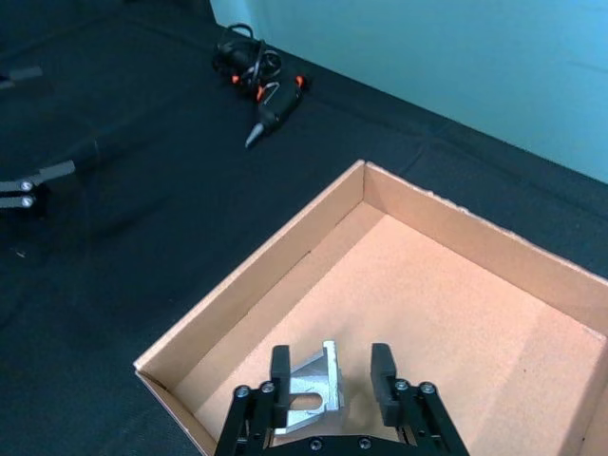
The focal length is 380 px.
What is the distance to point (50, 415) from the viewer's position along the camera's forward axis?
0.22 m

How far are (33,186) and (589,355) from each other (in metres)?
0.33

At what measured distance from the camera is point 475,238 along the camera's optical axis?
0.25m

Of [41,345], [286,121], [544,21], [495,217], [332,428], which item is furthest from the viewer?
[544,21]

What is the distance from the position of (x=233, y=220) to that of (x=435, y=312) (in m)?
0.17

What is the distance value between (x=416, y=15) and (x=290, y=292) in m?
0.57

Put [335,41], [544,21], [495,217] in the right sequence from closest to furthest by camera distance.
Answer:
[495,217]
[544,21]
[335,41]

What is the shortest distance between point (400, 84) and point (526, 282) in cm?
58.0

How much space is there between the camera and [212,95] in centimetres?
42.0

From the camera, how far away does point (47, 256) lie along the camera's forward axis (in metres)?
0.30

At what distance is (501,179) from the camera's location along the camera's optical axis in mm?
308

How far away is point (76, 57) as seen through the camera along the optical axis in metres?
0.51

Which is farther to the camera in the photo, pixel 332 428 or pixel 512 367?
pixel 512 367

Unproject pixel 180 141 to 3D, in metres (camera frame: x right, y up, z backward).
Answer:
(-0.122, 0.088, -0.373)

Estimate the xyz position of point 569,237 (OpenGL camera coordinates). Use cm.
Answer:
(19.4, -0.6, -27.0)

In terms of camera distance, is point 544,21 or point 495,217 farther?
point 544,21

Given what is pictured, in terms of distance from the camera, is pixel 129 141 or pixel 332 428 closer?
pixel 332 428

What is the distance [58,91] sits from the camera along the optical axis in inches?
17.75

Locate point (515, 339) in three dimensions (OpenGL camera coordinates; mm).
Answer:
(129, -68, -226)

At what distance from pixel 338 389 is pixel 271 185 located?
187 millimetres

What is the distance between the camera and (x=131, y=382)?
0.754ft

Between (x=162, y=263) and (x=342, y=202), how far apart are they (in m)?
0.14

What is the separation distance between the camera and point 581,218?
0.28 meters
